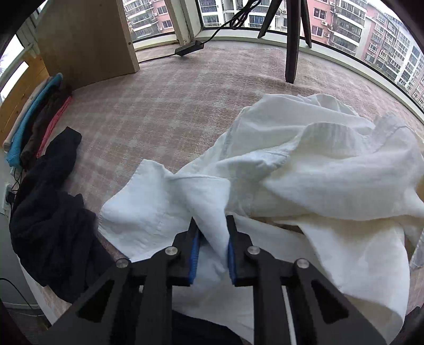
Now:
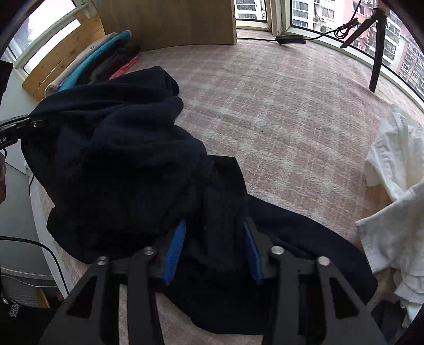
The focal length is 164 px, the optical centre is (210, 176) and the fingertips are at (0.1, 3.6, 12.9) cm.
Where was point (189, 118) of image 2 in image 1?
[81, 172]
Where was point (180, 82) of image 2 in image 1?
[84, 132]
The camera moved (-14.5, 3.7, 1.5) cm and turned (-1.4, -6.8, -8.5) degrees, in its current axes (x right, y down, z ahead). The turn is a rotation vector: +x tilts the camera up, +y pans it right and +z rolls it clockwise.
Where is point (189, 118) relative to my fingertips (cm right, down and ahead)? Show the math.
Same point in image 1: (81, 172)
Lens distortion: too large to triangulate
Estimated depth ≈ 20.3 cm
Right of the camera ≈ -2.8 cm
Down from the camera ≈ -7.6 cm
Offset = (right, down, depth) - fingertips = (-2.8, -7.6, 20.3) - (0.1, 3.6, 12.9) = (-2.9, -11.2, 7.4) cm
Would closing now pinch that exact spot? no
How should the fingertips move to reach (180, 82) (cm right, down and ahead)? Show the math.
Same point in image 1: (84, 132)
Lens distortion: too large to triangulate
Estimated depth ≈ 24.5 cm
Right of the camera ≈ -5.3 cm
Down from the camera ≈ -16.2 cm
Offset = (right, down, depth) - fingertips = (-5.3, -16.2, 24.5) - (0.1, 3.6, 12.9) = (-5.4, -19.8, 11.6) cm
Would closing now pinch that exact spot? no
